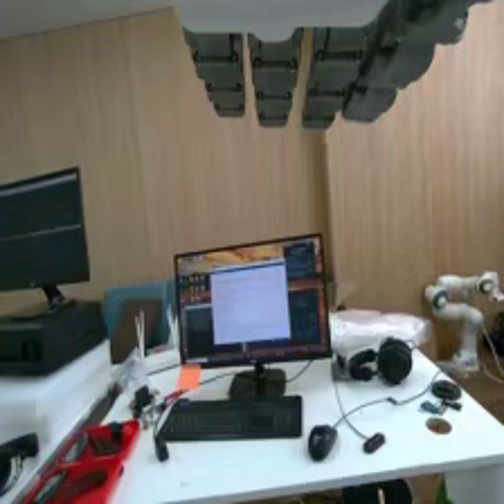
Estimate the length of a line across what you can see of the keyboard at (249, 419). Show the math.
True size ~ 43.6 cm
Edges: (164, 421), (302, 418)
Apparent size = sqrt((302 - 164)**2 + (421 - 418)**2) = 138 px
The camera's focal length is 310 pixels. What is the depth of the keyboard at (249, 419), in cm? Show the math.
Distance from the camera = focal length * true size / apparent size = 310 * 43.6 / 138 = 97.9 cm
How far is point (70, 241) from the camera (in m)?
1.148
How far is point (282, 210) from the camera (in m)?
2.737
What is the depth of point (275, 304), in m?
1.071
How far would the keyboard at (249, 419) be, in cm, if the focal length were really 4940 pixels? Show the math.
Distance from the camera = focal length * true size / apparent size = 4940 * 43.6 / 138 = 1560.8 cm
